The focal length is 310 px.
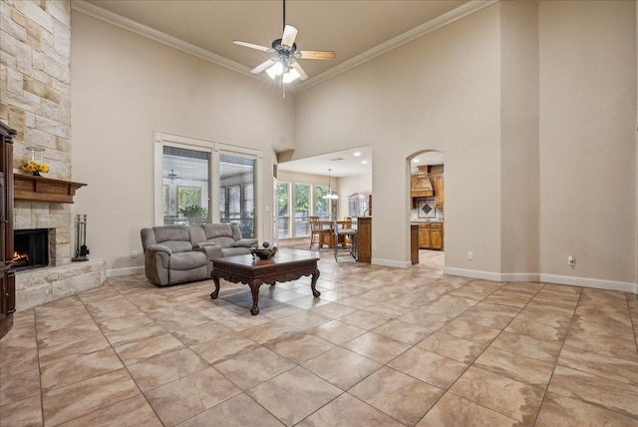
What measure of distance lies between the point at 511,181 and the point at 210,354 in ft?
16.2

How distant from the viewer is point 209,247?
206 inches

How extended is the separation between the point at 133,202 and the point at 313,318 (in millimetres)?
4356

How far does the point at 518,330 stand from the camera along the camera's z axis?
2848 mm

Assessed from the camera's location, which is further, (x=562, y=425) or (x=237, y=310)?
(x=237, y=310)

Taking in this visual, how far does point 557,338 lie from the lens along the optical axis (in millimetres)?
2662

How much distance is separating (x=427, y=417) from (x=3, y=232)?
3743 mm

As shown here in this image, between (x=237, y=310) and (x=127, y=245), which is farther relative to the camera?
(x=127, y=245)

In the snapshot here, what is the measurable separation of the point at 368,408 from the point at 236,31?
21.0 feet

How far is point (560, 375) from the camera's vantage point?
206 centimetres

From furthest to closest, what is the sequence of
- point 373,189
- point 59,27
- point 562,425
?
1. point 373,189
2. point 59,27
3. point 562,425

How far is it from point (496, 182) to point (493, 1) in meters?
2.89

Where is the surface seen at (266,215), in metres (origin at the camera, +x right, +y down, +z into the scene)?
(-1.32, 0.06, 7.73)

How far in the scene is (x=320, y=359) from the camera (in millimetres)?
2293

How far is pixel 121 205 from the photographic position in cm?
551

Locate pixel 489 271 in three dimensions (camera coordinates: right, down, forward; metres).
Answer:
(2.78, 0.95, 5.01)

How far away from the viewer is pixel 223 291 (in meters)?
4.41

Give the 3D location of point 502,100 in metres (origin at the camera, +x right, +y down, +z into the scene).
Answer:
(2.93, -1.80, 4.89)

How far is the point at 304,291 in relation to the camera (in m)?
4.37

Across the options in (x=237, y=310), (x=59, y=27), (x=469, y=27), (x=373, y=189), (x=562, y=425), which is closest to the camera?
(x=562, y=425)

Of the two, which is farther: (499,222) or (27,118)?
(499,222)

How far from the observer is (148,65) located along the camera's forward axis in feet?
19.2

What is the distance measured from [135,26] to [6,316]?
5.18m
